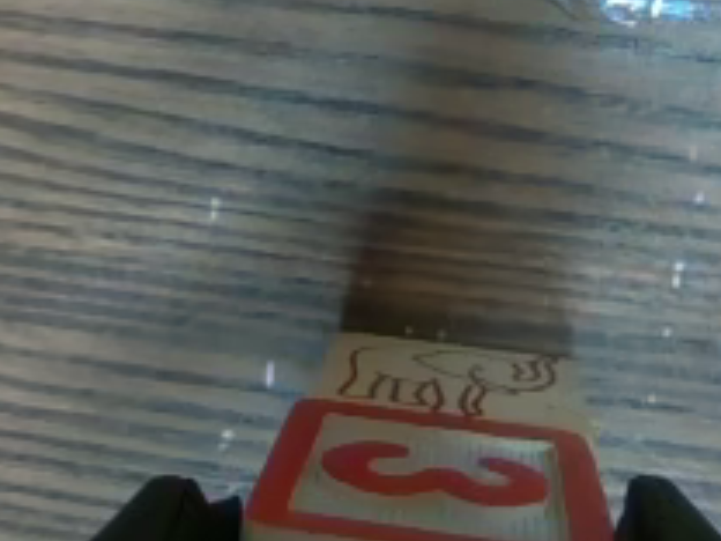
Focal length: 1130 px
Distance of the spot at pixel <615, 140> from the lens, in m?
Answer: Roughly 0.139 m from the viewpoint.
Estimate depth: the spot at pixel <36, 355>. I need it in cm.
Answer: 15.3 cm.
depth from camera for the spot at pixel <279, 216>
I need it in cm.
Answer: It's about 14.6 cm away.
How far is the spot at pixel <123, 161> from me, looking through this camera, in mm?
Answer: The camera is 146 mm from the spot at pixel <123, 161>.
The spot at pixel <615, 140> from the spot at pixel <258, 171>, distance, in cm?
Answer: roughly 4.5 cm
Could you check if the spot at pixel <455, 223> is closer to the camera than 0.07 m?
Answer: Nope
